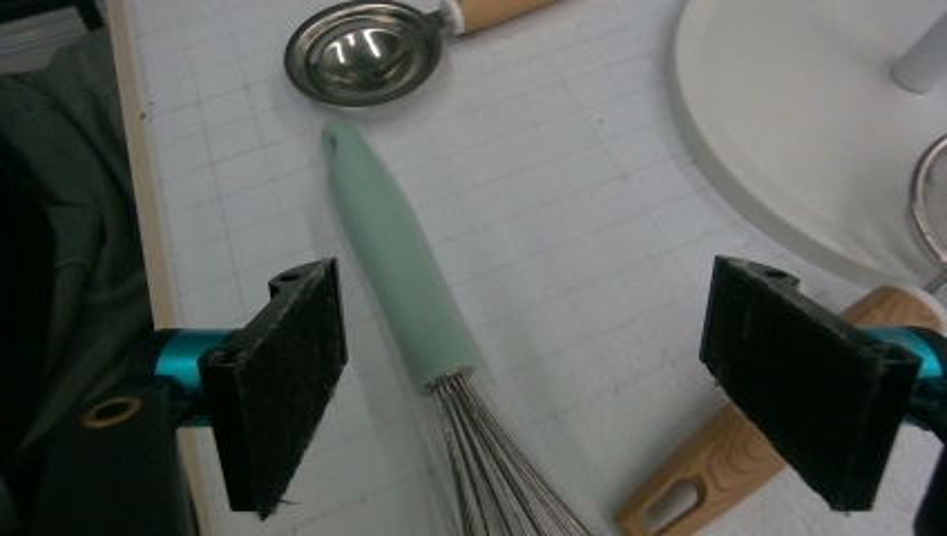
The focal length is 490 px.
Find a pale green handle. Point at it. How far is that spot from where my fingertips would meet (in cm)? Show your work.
Where the fingertips would meet: at (512, 295), depth ≈ 11.2 cm
Pale green handle: at (383, 228), depth ≈ 18.7 cm
Ahead = object depth - fingertip depth = 18.7 - 11.2 = 7.5 cm
Right of the fingertips ≈ -4.4 cm
Down from the fingertips ≈ -2.1 cm
Total distance = sqrt(ahead^2 + right^2 + down^2) = sqrt(7.5^2 + (-4.4)^2 + (-2.1)^2) = 8.9 cm
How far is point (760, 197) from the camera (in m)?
0.19
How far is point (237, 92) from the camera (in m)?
0.23
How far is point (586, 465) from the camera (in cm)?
16.4
